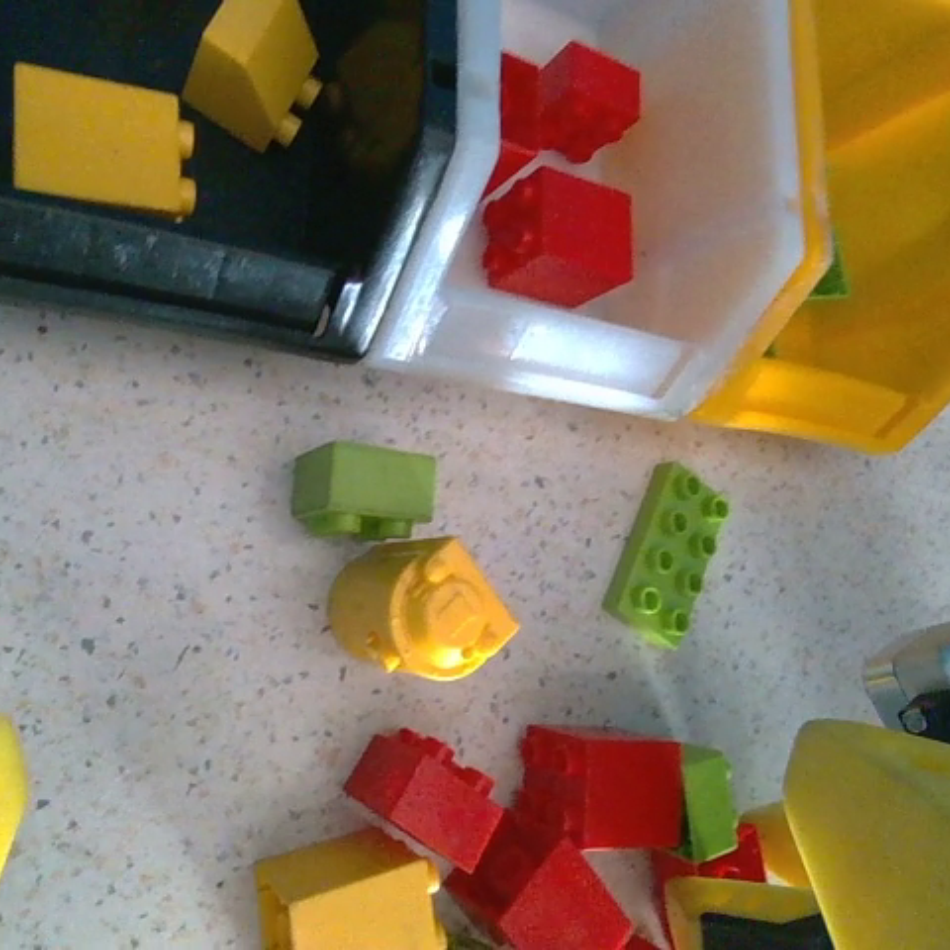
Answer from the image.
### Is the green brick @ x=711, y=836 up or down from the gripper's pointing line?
Down.

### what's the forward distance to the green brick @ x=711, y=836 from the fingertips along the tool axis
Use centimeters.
10.0 centimetres.

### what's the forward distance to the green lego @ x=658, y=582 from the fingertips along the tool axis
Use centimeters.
16.4 centimetres.

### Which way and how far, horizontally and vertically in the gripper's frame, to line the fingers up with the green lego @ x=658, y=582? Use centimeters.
Right by 9.2 centimetres, down by 8.9 centimetres.

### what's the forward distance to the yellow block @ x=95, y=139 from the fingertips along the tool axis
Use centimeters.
13.5 centimetres.

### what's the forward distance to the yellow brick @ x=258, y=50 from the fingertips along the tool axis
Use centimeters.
17.5 centimetres.

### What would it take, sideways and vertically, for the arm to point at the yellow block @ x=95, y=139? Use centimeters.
Left by 7.6 centimetres, up by 6.1 centimetres.

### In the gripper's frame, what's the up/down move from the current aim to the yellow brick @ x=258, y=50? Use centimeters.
Up by 8.1 centimetres.

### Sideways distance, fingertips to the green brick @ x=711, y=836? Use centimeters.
Right by 9.9 centimetres.

